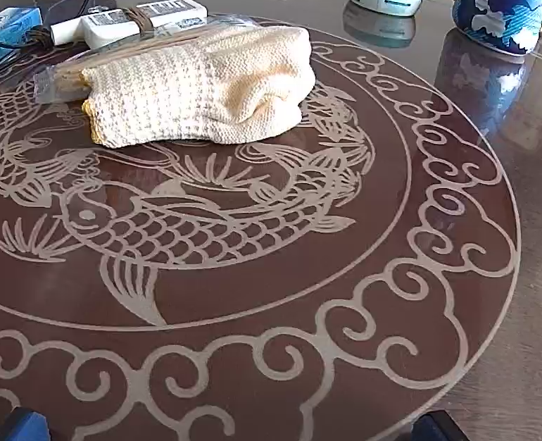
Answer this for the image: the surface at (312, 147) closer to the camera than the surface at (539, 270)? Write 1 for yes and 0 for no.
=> 0
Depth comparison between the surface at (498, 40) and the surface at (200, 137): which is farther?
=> The surface at (498, 40).
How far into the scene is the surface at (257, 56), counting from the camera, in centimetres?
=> 17.7 cm.
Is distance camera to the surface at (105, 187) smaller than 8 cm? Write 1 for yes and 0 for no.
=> 0
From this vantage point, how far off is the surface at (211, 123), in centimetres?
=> 18.8 cm.
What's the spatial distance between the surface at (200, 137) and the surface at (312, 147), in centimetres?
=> 5.1 cm.
